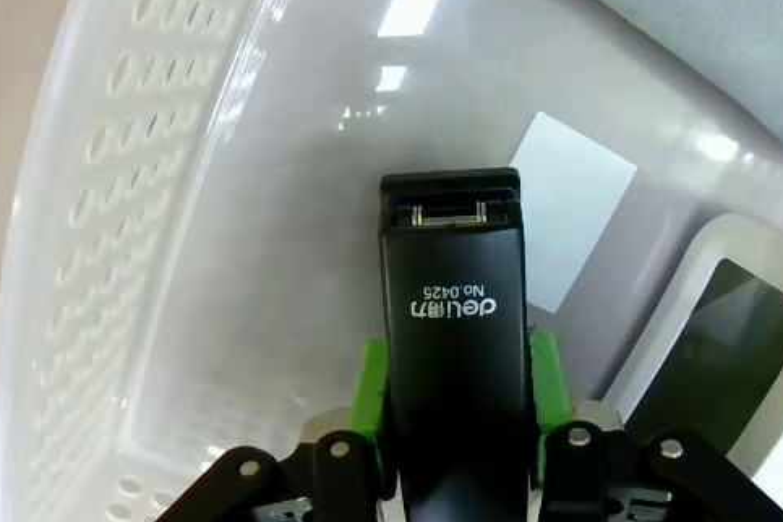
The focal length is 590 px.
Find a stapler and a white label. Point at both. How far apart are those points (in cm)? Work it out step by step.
Stapler: at (449, 286), depth ≈ 10.5 cm
White label: at (571, 198), depth ≈ 16.4 cm
Difference across the image ≈ 4.1 cm
Depth difference = 16.4 - 10.5 = 5.9 cm
Total distance = √(difference across the image² + depth difference²) = √(4.1² + 5.9²) = 7.2 cm
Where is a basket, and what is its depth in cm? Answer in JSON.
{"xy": [143, 208], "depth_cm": 13.4}
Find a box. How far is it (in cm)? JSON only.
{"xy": [757, 354], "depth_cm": 12.6}
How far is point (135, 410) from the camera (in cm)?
16.5
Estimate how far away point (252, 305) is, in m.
0.161
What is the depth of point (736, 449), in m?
0.117
